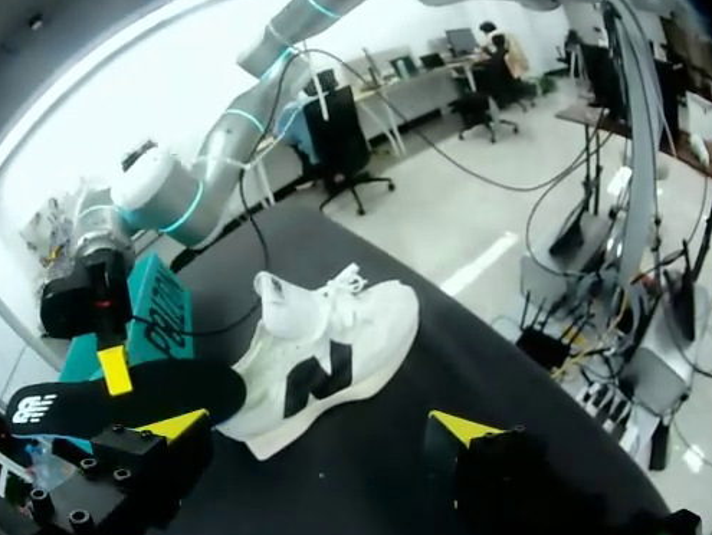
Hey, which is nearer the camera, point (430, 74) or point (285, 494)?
point (285, 494)
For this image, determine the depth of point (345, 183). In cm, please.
254
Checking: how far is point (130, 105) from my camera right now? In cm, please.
206
